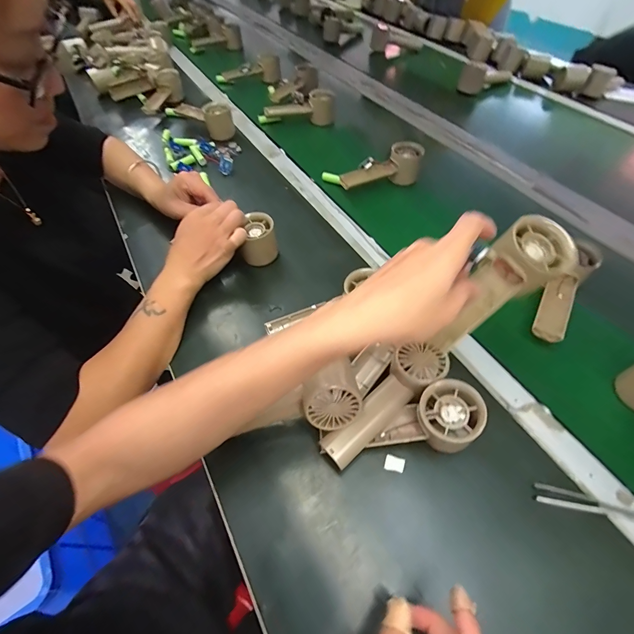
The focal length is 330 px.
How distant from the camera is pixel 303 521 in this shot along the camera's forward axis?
11.91 inches

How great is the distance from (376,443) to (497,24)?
1696mm

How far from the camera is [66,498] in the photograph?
22.8cm

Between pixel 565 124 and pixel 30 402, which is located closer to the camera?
pixel 30 402

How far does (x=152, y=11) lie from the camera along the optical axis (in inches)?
49.90

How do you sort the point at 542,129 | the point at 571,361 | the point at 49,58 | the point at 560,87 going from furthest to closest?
the point at 542,129 → the point at 560,87 → the point at 571,361 → the point at 49,58

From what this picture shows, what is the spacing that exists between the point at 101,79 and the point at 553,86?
117.8cm

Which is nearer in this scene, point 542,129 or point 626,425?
point 626,425

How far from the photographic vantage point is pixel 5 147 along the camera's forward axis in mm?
350

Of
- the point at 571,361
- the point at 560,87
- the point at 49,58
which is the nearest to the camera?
the point at 49,58

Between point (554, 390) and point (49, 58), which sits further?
point (554, 390)

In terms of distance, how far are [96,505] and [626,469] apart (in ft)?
1.791

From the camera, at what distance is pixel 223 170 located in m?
0.642

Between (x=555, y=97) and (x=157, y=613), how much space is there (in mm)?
1354

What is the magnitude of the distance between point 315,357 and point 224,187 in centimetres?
51.7

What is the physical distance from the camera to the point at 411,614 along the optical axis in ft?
0.770

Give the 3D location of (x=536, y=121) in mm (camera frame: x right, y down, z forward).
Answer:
(628, -559, 953)

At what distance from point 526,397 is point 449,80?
1.031 meters

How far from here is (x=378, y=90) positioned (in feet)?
2.719

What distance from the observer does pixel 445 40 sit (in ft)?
3.665

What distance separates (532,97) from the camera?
93.8 centimetres

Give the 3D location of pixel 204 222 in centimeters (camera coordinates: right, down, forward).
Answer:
(-14.6, -12.2, 43.0)

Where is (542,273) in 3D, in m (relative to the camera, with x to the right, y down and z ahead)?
(0.189, -0.036, 0.278)
